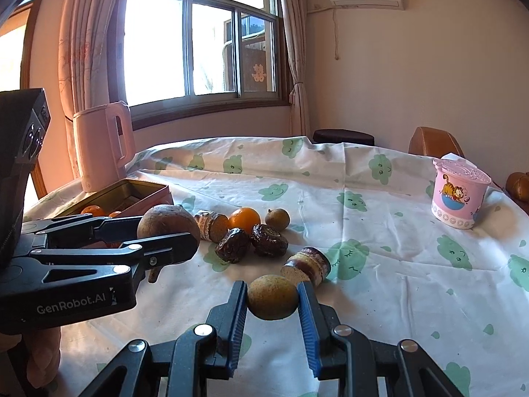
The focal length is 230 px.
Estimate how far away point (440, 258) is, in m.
0.200
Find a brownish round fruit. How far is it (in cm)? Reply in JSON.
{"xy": [95, 212], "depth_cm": 26.4}
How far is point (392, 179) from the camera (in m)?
0.349
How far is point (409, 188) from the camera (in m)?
0.340
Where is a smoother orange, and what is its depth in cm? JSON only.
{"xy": [244, 218], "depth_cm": 23.8}
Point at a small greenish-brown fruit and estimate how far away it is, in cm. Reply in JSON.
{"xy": [272, 297], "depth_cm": 10.4}
